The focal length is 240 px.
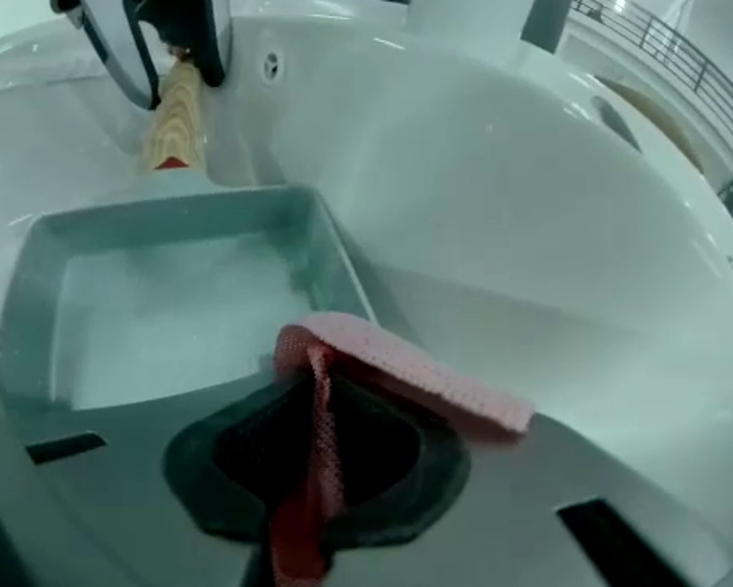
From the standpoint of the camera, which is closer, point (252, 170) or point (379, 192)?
point (379, 192)

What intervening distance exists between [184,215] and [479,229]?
0.458 ft

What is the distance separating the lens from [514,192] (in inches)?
2.88

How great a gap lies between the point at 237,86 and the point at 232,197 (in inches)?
4.26

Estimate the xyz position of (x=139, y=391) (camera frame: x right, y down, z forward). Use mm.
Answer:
(-97, 49, 80)

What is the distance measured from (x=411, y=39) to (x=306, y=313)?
136mm

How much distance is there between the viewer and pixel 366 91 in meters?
0.082

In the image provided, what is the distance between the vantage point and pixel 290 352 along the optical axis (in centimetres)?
11.3

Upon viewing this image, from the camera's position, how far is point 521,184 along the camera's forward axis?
7.1cm

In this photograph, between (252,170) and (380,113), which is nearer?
(380,113)

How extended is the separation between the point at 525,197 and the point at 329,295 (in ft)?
0.314

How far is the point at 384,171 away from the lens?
9.8 cm

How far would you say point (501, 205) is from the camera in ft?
0.255

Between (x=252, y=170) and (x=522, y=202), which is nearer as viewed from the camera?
(x=522, y=202)

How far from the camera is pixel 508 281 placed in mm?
89

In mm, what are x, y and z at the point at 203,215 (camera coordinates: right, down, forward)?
(-87, -40, 108)

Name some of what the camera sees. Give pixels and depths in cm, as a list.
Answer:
- white sink [538,237]: 7.5 cm
- pan [150,303]: 9.6 cm

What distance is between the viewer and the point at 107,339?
3.13 inches
